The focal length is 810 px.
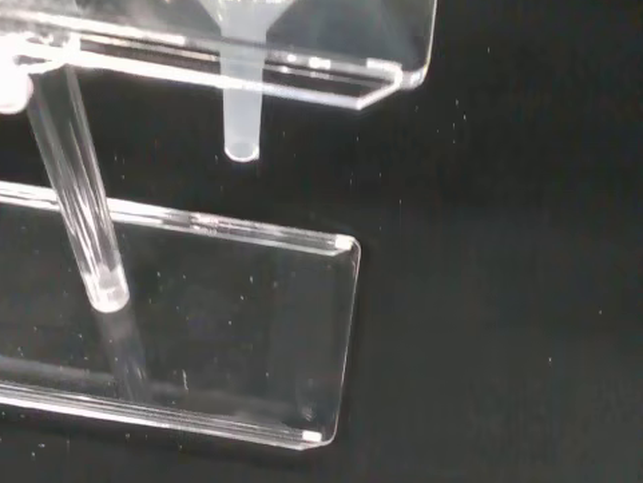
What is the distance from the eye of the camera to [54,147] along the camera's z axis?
0.25m

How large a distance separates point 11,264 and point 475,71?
24.9 centimetres

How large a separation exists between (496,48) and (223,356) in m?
0.23

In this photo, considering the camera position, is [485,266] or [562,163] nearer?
[485,266]

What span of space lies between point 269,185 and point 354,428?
12.4 centimetres

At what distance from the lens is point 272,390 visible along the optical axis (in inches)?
12.55

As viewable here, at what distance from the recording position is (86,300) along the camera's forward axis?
0.33 metres

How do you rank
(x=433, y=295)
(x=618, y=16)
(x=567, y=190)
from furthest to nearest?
(x=618, y=16) → (x=567, y=190) → (x=433, y=295)

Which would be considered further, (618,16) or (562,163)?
(618,16)

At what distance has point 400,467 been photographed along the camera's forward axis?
0.31 metres

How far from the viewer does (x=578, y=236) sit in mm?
376

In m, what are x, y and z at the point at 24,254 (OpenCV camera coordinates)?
(-0.125, 0.006, 0.343)

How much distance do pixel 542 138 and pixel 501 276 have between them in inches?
3.43

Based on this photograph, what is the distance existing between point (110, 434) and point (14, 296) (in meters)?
0.07

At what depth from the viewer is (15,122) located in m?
0.39

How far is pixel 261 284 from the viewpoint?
34.5 centimetres

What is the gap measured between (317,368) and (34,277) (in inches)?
4.87

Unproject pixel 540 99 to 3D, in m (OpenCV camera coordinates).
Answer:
(0.111, -0.072, 0.424)

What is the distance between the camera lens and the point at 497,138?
407 mm

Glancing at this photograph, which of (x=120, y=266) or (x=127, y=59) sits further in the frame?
(x=120, y=266)

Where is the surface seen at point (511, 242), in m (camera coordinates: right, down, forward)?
(0.085, 0.001, 0.371)

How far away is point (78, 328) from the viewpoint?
0.33 metres

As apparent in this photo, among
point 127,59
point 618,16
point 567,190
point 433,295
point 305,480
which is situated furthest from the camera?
point 618,16
